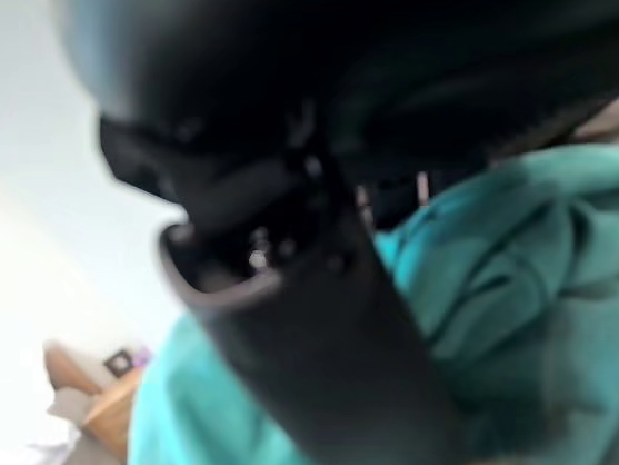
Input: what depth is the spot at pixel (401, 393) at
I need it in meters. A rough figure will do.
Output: 0.07 m
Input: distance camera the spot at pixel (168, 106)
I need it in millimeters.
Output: 55 mm
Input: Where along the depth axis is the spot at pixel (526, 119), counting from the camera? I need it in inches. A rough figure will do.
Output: 3 in
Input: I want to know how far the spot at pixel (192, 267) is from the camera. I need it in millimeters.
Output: 66 mm
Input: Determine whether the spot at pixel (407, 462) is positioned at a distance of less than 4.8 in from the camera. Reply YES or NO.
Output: YES
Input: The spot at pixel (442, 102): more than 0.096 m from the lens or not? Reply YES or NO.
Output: NO
